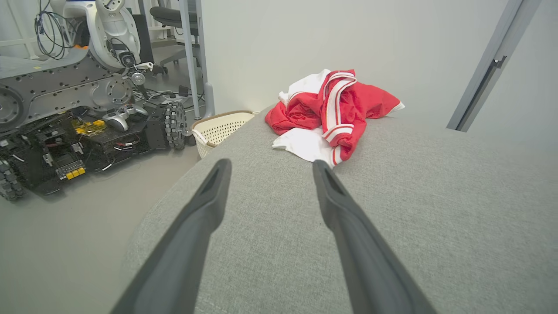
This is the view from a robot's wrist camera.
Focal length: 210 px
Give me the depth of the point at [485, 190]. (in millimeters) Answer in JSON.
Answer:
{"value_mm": 271}
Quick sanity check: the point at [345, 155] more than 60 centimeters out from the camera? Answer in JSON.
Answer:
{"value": false}
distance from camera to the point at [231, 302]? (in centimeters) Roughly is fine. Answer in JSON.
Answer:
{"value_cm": 17}
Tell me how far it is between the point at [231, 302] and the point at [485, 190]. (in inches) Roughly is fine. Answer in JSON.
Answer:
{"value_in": 13}
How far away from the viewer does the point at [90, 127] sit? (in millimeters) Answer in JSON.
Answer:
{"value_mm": 853}
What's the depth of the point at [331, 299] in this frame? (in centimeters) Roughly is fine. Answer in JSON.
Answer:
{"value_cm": 18}
